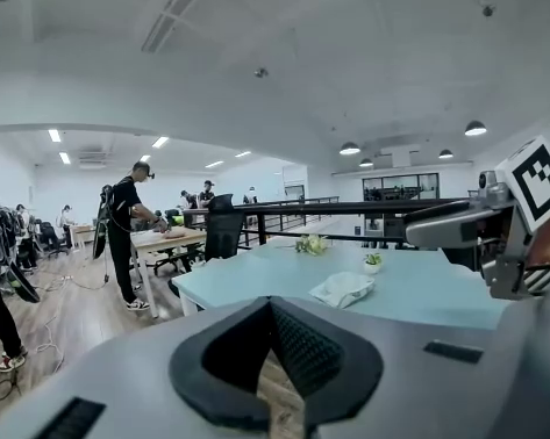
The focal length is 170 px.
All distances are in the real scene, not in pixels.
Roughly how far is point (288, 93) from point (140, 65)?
291.9 centimetres

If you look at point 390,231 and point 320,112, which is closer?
point 320,112

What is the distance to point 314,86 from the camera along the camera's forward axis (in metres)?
3.069

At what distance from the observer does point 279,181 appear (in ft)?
17.736

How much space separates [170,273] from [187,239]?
142.9 cm

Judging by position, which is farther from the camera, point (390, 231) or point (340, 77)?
point (390, 231)

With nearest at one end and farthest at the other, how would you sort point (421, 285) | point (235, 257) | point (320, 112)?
point (421, 285) < point (235, 257) < point (320, 112)

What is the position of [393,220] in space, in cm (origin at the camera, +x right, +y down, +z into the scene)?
(452.8, 7.1, 605.6)

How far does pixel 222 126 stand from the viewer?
275.9 cm

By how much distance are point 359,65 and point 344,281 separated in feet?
12.338

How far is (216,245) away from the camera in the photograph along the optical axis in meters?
1.582

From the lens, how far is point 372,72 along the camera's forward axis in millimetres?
2497

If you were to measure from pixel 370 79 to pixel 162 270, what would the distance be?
541.4 centimetres

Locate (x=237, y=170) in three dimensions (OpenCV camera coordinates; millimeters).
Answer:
(-1254, -1670, 5686)

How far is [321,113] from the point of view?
4.088m

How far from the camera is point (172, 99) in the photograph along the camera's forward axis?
199.8 cm

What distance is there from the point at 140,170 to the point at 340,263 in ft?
6.914

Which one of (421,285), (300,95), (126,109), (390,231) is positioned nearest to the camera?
(421,285)

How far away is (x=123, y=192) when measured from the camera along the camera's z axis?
1444 millimetres

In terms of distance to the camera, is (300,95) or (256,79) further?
(300,95)

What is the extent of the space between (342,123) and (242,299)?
550.6 centimetres

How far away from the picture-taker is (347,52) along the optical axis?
6.943 ft

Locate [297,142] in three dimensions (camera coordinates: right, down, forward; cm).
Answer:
(61.8, -210.2, 449.7)
